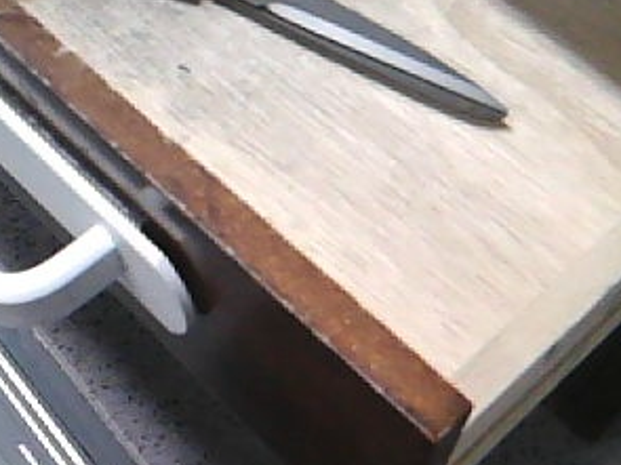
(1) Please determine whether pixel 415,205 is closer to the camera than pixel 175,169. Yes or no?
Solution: No
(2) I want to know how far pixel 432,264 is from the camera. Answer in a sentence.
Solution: In camera coordinates, pixel 432,264 has a depth of 0.259 metres.
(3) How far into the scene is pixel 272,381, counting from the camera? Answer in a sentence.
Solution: From the lens, pixel 272,381 is about 0.203 metres away.
